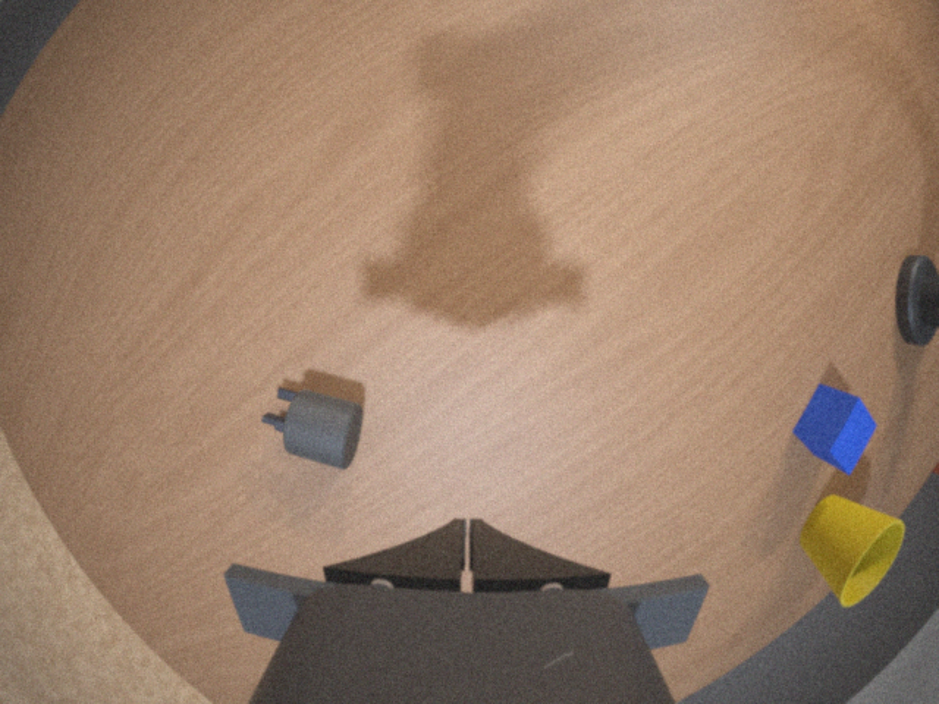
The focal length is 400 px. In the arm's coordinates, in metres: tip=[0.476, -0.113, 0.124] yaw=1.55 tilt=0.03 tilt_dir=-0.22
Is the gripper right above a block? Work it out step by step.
Block: pixel (835, 427)
Where the gripper would land: (471, 412)
Offset right in the image ≈ 0.263 m
Offset up in the image ≈ -0.006 m
Image right, in the arm's axes = (cos(yaw), sin(yaw)) = (cos(1.55), sin(1.55)) = (0.021, 1.000)
Image up, in the arm's axes = (-sin(yaw), cos(yaw)) = (-1.000, 0.021)
Move = offset right × image right + offset up × image up = 0.263 × (0.021, 1.000) + (-0.006) × (-1.000, 0.021) = (0.012, 0.263) m
New position = tip + move = (0.476, -0.113) + (0.012, 0.263) = (0.488, 0.150) m
Length of the move = √(0.012² + 0.263²) = 0.263 m
Lined up (within 0.02 m)? 0.263 ≥ 0.02, so no
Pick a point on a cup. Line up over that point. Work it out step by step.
Cup: pixel (845, 541)
Where the gripper would land: (471, 412)
Offset right in the image ≈ 0.307 m
Offset up in the image ≈ -0.103 m
Image right, in the arm's axes = (cos(yaw), sin(yaw)) = (cos(1.55), sin(1.55)) = (0.021, 1.000)
Image up, in the arm's axes = (-sin(yaw), cos(yaw)) = (-1.000, 0.021)
Move = offset right × image right + offset up × image up = 0.307 × (0.021, 1.000) + (-0.103) × (-1.000, 0.021) = (0.109, 0.305) m
New position = tip + move = (0.476, -0.113) + (0.109, 0.305) = (0.585, 0.192) m
Length of the move = √(0.109² + 0.305²) = 0.324 m
Lined up to begin with (within 0.02 m)? 0.324 ≥ 0.02, so no
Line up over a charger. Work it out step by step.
Charger: pixel (319, 427)
Where the gripper would land: (471, 412)
Offset right in the image ≈ -0.082 m
Offset up in the image ≈ -0.002 m
Image right, in the arm's axes = (cos(yaw), sin(yaw)) = (cos(1.55), sin(1.55)) = (0.021, 1.000)
Image up, in the arm's axes = (-sin(yaw), cos(yaw)) = (-1.000, 0.021)
Move = offset right × image right + offset up × image up = -0.082 × (0.021, 1.000) + (-0.002) × (-1.000, 0.021) = (0.000, -0.082) m
New position = tip + move = (0.476, -0.113) + (0.000, -0.082) = (0.476, -0.195) m
Length of the move = √(0.000² + (-0.082)²) = 0.082 m
Lined up to begin with (within 0.02 m)? 0.082 ≥ 0.02, so no
